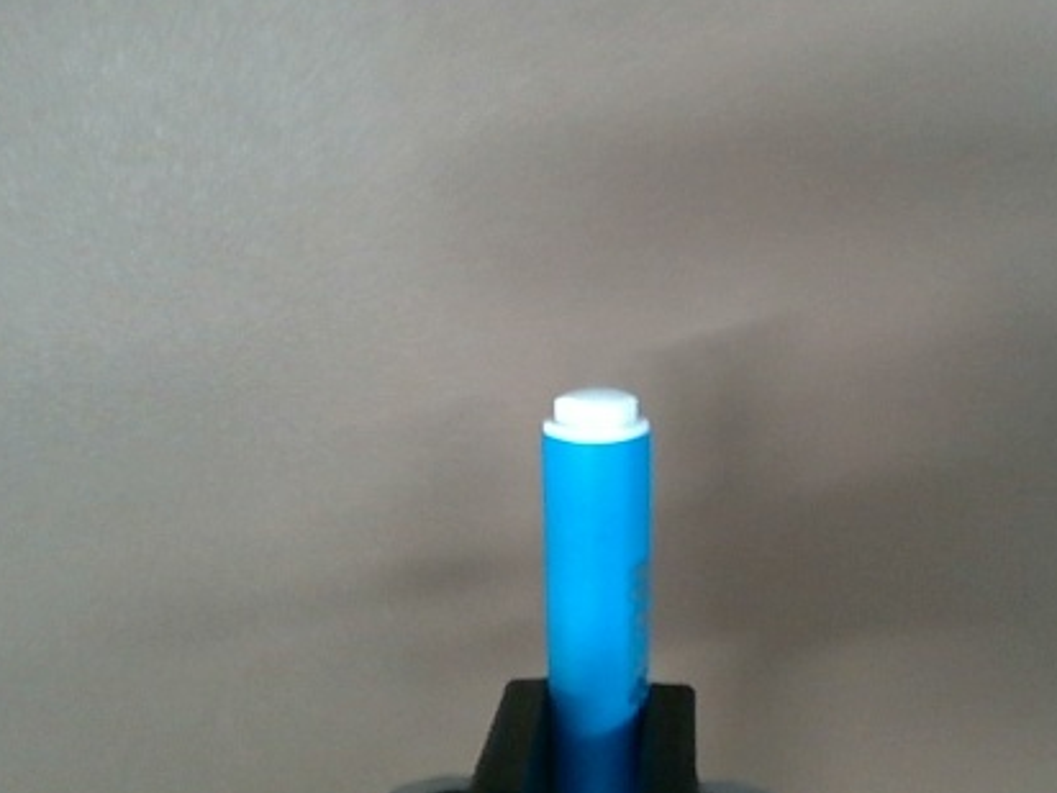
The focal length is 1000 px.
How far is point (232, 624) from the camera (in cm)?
20.7
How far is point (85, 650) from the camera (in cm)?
20.8
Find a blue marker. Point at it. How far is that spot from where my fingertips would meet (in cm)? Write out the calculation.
Where the fingertips would meet: pixel (605, 745), depth ~ 16.4 cm
Blue marker: pixel (599, 437), depth ~ 14.2 cm
Ahead = object depth - fingertip depth = 14.2 - 16.4 = -2.2 cm
Right of the fingertips ~ 0.1 cm
Down from the fingertips ~ -5.2 cm
Distance = sqrt(ahead**2 + right**2 + down**2) = sqrt((-2.2)**2 + 0.1**2 + (-5.2)**2) = 5.6 cm
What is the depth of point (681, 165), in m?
0.18
